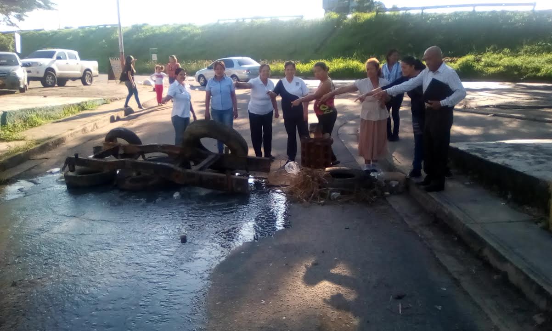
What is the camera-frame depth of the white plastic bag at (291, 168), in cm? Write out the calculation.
Edges: (284, 168), (300, 168)
Physical size parallel to the image plane: about 25.4 cm
Apparent size = 300 - 284 = 16 px
Focal length: about 480 px
Distance from the camera = focal length * physical size / apparent size = 480 * 25.4 / 16 = 762.0 cm
